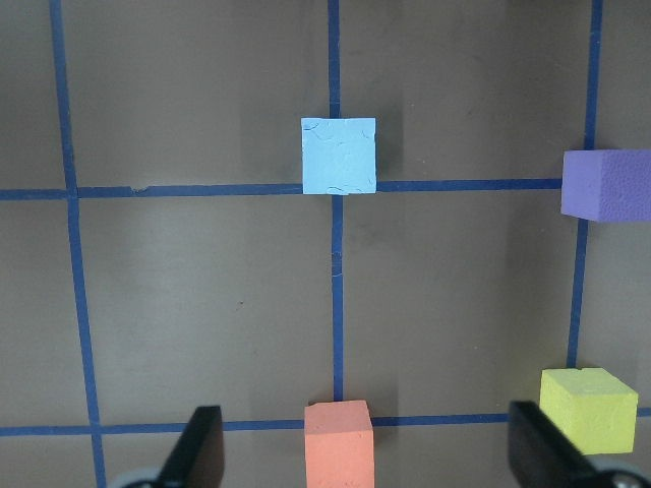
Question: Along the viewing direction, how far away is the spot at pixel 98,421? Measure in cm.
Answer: 47.5 cm

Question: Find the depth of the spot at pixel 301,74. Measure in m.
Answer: 0.424 m

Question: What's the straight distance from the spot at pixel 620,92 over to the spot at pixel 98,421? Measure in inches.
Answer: 23.5 in

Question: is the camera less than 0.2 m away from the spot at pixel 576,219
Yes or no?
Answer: no

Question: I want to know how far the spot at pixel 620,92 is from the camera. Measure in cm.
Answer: 43.4 cm

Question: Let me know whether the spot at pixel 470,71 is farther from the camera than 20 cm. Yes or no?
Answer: yes

